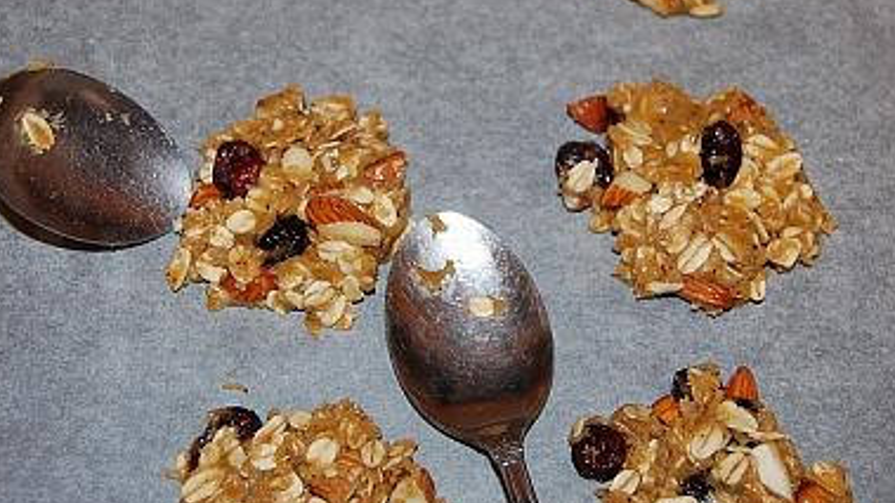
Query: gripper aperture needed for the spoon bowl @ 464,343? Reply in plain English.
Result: The real width of the spoon bowl @ 464,343 is roughly 3 centimeters.
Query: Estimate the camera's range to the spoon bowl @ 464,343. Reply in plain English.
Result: The estimated depth of the spoon bowl @ 464,343 from the camera is 39 centimeters.
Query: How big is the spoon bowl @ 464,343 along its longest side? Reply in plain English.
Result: In the real world, the longest dimension of the spoon bowl @ 464,343 is about 5 centimeters.
